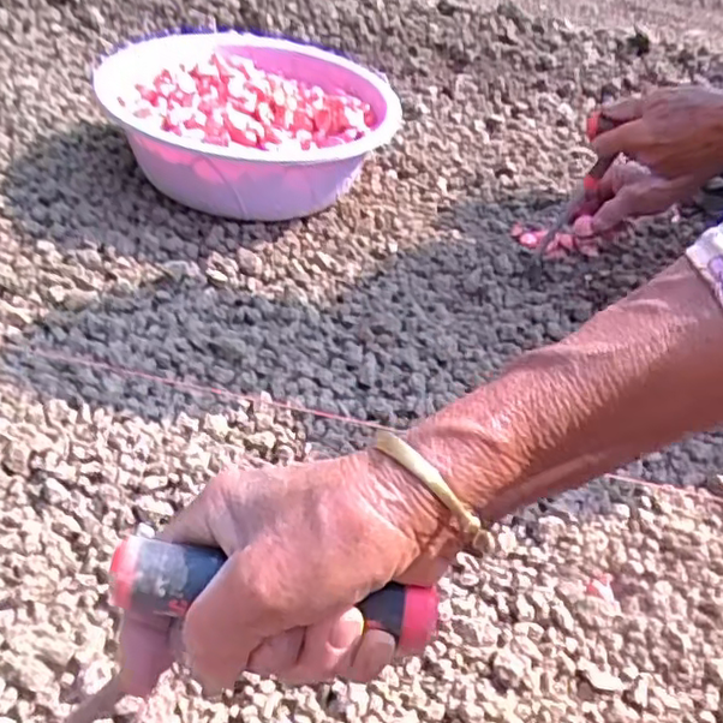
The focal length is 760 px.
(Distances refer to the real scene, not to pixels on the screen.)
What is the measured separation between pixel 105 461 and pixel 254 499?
16.03 inches

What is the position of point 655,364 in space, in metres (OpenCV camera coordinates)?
(0.096, 0.001, 0.247)

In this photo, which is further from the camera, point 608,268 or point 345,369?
point 608,268

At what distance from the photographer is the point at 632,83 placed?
1432mm

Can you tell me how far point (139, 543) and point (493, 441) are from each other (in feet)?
0.432

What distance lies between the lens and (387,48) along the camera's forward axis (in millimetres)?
1538

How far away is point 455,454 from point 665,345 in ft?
0.254

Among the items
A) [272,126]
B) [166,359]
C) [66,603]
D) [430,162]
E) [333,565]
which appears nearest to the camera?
[333,565]

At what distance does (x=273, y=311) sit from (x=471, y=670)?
428 millimetres

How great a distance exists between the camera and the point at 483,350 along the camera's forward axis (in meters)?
0.808

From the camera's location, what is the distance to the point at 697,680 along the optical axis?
535 millimetres

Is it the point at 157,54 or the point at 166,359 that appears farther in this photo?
the point at 157,54

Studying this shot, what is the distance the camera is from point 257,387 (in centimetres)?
72.2

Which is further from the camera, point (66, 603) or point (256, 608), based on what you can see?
point (66, 603)

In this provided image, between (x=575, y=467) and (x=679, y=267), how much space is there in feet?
0.257

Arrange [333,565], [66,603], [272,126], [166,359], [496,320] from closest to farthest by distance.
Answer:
[333,565] < [66,603] < [166,359] < [496,320] < [272,126]

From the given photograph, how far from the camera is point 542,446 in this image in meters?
0.254

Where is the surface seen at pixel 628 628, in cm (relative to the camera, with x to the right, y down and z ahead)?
(19.6, 19.6, 55.5)

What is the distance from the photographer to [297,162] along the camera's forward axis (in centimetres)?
85.4

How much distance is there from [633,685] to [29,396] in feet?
1.792

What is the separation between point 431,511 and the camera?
248mm

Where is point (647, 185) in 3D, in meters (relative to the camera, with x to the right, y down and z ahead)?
(0.345, -0.212, 0.913)

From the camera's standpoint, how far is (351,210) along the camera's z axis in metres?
1.023
